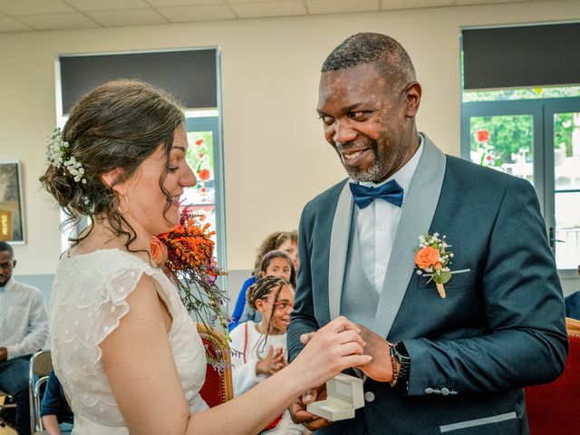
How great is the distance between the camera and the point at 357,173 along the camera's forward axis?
5.59 feet

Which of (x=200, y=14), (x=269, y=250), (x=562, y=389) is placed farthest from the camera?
(x=200, y=14)

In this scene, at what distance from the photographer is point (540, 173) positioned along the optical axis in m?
6.83

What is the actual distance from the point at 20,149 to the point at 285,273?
457cm

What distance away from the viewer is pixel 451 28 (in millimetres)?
6648

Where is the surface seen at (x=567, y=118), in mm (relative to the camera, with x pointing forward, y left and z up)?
(6785, -3178, 1136)

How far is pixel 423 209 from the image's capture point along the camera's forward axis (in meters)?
1.61

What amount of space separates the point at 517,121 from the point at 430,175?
5719 millimetres

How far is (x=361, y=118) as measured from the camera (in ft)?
5.38

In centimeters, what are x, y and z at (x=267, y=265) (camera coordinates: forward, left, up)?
(449, 17, -37)

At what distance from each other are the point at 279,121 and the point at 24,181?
3274 millimetres

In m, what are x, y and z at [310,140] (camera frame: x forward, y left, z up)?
(6.95, -0.24, 0.90)

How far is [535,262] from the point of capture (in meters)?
1.45

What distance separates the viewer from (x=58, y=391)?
143 inches

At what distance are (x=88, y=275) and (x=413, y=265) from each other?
83cm

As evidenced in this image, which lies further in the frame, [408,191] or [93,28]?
[93,28]

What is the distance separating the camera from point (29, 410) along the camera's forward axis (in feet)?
15.1

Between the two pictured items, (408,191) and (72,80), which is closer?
(408,191)

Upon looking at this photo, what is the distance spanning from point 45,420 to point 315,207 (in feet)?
8.41

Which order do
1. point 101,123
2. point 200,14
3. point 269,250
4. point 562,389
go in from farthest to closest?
point 200,14, point 269,250, point 562,389, point 101,123

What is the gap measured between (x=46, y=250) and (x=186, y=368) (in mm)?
6386

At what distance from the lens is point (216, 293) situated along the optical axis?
6.73ft

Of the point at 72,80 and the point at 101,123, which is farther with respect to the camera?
the point at 72,80
